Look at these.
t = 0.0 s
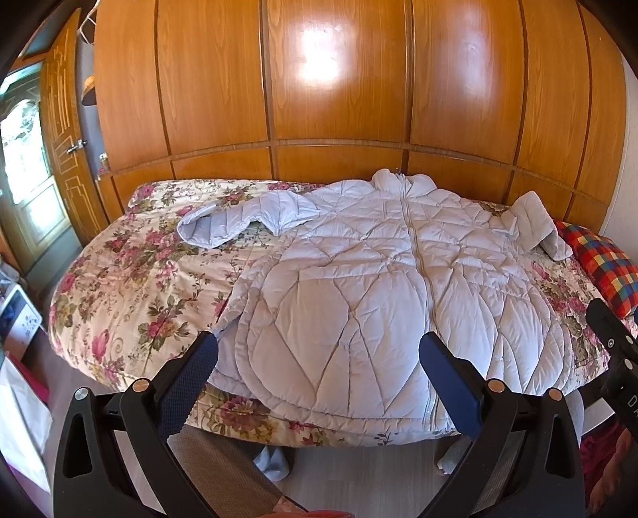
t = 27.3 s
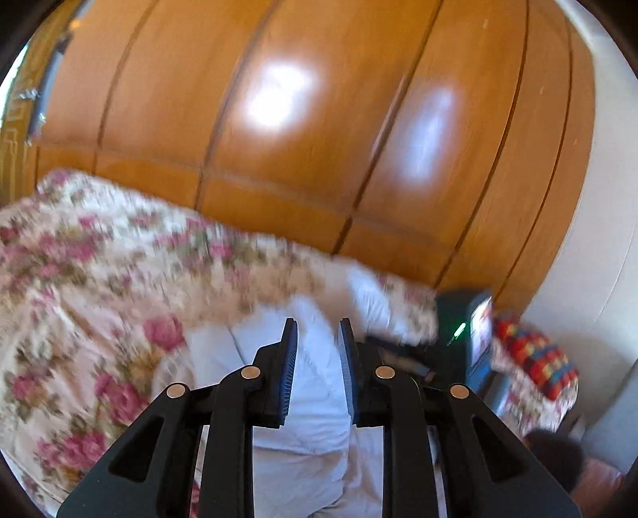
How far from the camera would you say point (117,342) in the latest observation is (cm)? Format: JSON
{"estimate_cm": 21.7}
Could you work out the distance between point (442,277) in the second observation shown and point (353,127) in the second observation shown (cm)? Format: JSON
{"estimate_cm": 56.0}
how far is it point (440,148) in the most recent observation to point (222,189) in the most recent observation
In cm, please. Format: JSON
{"estimate_cm": 59.3}
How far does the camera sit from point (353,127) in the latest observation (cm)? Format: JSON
{"estimate_cm": 52.7}
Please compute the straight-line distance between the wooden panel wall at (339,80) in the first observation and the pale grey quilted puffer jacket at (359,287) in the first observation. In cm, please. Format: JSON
{"estimate_cm": 56.6}
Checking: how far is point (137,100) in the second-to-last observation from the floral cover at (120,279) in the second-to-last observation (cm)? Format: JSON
{"estimate_cm": 68.0}
